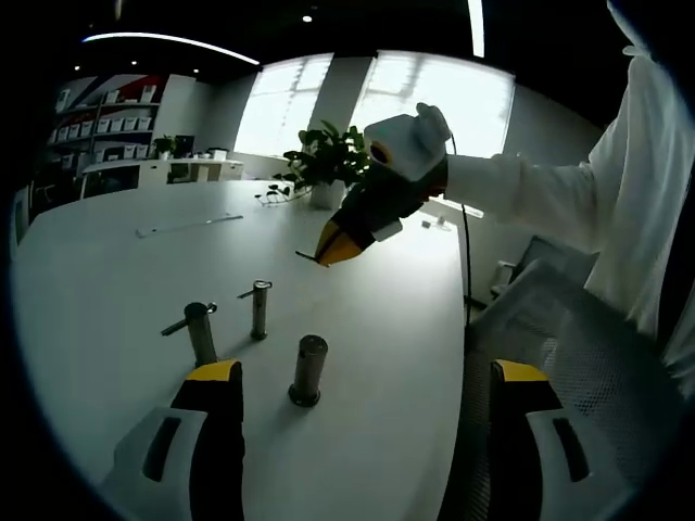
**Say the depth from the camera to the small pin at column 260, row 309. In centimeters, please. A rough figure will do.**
Estimated at 20 cm.

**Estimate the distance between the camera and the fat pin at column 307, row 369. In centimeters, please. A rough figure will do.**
Approximately 14 cm.

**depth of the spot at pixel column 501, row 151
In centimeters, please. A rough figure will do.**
Approximately 182 cm.

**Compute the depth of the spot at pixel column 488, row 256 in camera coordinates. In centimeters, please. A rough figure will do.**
That's 216 cm.

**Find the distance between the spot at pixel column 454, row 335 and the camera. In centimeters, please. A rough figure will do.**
I'd estimate 31 cm.

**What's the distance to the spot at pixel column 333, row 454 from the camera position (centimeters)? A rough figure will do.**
12 cm from the camera.

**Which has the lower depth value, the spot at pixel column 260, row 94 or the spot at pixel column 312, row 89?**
Looks like the spot at pixel column 312, row 89.

